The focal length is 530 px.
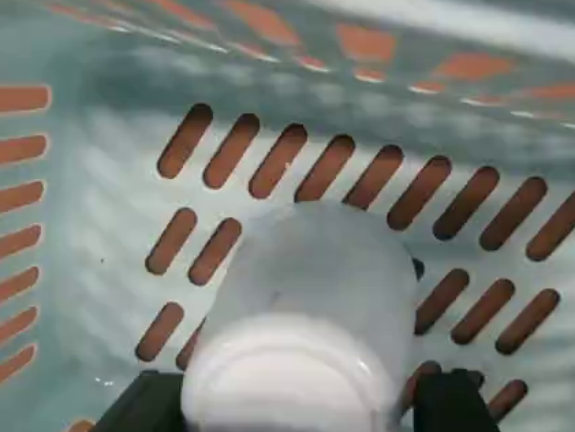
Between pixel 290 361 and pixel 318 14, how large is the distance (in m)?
0.076

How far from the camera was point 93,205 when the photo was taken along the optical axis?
21.8 centimetres

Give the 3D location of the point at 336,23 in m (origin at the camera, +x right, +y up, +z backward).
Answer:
(0.007, 0.025, -0.070)

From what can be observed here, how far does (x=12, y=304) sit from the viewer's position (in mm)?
202

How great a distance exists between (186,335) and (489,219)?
13.3cm

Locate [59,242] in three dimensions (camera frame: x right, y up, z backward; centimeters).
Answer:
(-9.0, -1.1, -21.9)

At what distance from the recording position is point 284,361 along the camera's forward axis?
0.116 m

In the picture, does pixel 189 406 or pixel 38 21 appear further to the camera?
pixel 38 21

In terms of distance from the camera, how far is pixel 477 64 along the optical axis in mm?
79

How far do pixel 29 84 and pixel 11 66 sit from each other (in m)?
0.012

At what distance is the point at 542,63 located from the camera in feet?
0.208

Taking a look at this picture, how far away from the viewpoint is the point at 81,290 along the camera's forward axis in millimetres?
230

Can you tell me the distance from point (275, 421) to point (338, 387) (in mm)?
17

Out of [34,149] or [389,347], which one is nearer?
[389,347]

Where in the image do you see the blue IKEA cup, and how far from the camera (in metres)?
(302,356), 0.115 metres

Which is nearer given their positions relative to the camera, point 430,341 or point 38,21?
point 38,21

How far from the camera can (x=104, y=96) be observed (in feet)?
0.673

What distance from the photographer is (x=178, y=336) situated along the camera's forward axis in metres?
0.229
